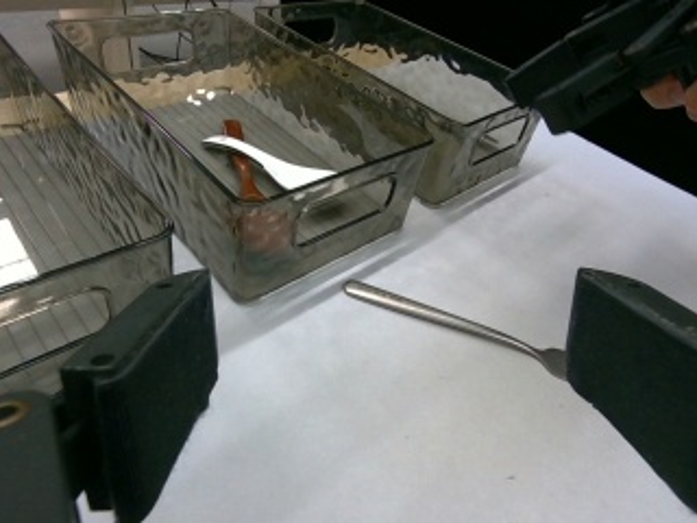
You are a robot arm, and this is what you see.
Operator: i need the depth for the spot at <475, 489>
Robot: About 9.0 in
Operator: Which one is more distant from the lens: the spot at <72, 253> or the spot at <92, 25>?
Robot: The spot at <92, 25>
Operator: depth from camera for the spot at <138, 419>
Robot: About 2.7 in
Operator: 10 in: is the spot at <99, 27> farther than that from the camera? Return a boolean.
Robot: True
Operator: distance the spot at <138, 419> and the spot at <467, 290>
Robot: About 11.1 in
